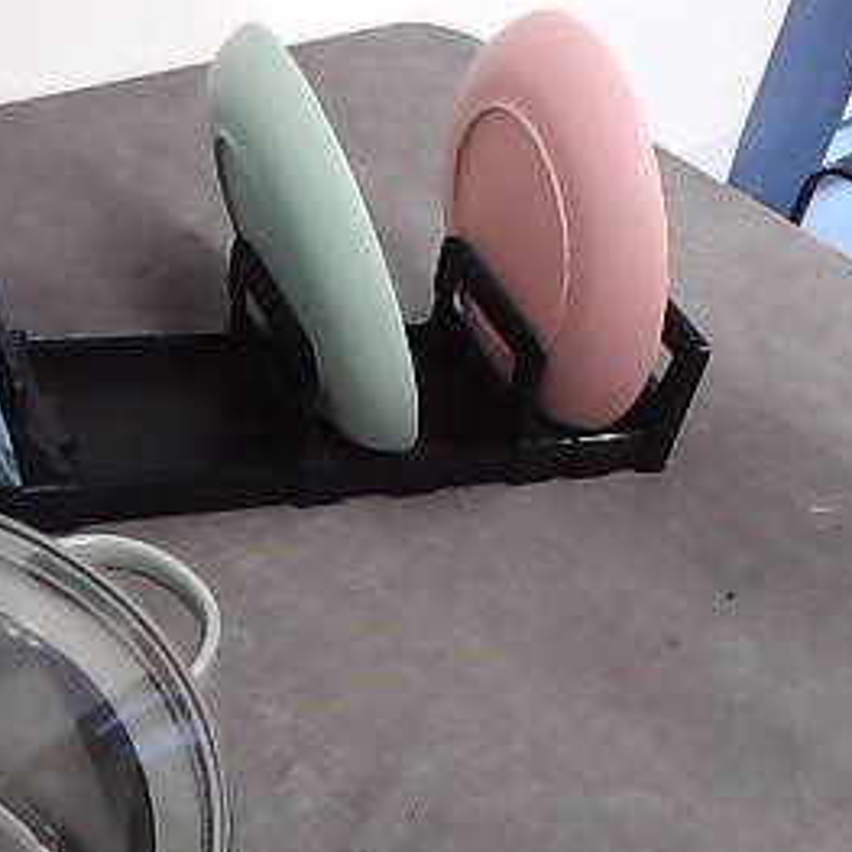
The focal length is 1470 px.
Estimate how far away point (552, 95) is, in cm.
64.9
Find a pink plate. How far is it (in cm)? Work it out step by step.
Pixel: (552, 157)
Edges: (499, 36), (625, 414)
Size in pixels = √((625 - 499)² + (414 - 36)²) = 398 px
Actual size ≈ 18.6 cm
Distance from the camera = focal length × actual size / size in pixels = 1470 × 18.6 / 398 = 68.7 cm
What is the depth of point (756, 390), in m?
0.871
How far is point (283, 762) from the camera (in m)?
0.568
